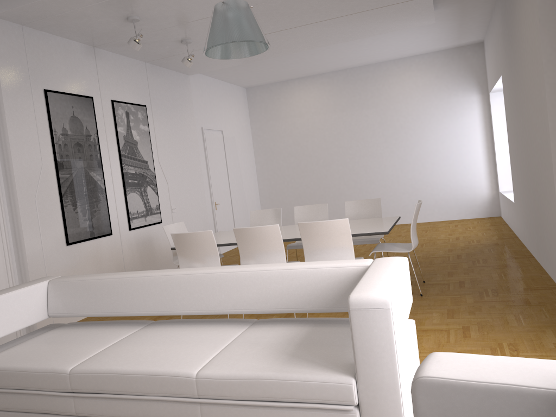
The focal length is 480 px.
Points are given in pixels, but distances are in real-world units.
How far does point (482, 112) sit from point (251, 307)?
332 inches

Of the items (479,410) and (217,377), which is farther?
(217,377)

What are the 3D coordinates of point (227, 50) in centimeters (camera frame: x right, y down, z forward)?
(-36, -106, 345)

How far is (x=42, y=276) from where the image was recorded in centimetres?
511

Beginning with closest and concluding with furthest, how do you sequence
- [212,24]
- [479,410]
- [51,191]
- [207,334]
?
1. [479,410]
2. [207,334]
3. [212,24]
4. [51,191]

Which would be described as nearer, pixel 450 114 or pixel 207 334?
pixel 207 334

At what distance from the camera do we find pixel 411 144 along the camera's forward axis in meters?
10.2

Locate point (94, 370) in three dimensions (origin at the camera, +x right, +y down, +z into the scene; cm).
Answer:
(-93, 87, 244)

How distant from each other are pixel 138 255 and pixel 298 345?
15.5 feet

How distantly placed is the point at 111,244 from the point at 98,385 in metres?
3.97

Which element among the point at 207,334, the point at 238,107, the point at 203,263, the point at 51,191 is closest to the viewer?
the point at 207,334

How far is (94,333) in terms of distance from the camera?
3.07 metres

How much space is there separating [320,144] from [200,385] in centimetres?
899

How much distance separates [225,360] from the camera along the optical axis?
7.66 ft

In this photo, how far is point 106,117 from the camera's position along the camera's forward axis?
635cm

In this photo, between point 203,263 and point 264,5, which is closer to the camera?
point 203,263

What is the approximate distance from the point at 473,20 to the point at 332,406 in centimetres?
759

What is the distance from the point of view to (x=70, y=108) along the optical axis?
5.72 metres

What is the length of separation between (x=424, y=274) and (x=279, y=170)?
5995mm

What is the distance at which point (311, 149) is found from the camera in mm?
10939

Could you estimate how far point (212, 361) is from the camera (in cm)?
235

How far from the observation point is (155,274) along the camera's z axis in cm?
306

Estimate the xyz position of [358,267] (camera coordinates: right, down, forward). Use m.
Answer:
(0.44, 0.37, 2.60)
